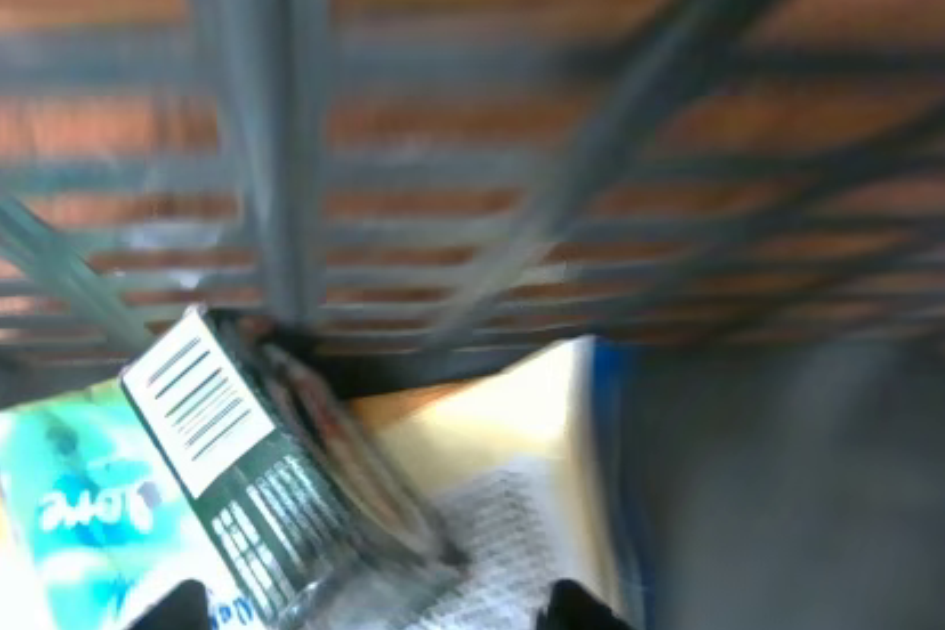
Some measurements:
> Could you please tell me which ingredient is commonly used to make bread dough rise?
Yeast.
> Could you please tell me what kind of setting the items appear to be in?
They appear to be inside a dark plastic crate or basket with slatted sides.
> The point seen at 528,498 is on the left or the right of the end effector?
Right.
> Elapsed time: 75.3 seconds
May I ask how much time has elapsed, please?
The elapsed time is 75.3 seconds.
> Is the gripper currently to the right of the teal packet seen at 83,514, so that it must move left?
Yes.
> What translation, sideways and vertical only, points the jaws at the white barcode label seen at 204,409 (mm)?
Left 28 millimetres, then up 7 millimetres.
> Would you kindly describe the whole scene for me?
The view looks into a dark, slatted container, with an orange-brown surface showing through the gaps. At the bottom are a dark packet with a white label, a bright teal and green item with white lettering, and a cream item with printed text. The picture is rather blurry, and two dark gripper tips show at the bottom edge.
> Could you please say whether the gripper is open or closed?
It is open.
